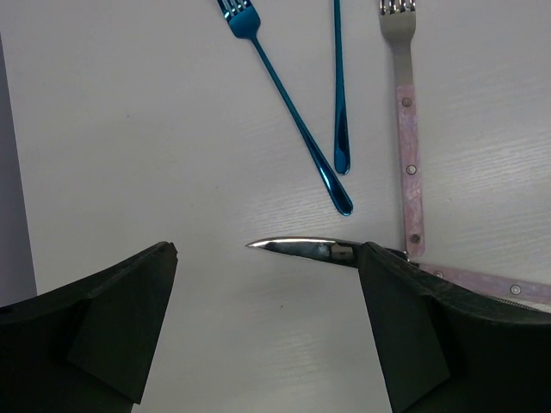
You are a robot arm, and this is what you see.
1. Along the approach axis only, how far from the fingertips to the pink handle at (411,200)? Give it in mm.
66 mm
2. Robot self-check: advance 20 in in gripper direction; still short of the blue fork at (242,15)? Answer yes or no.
no
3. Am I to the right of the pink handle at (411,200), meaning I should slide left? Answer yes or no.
no
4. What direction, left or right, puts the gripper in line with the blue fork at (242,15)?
left
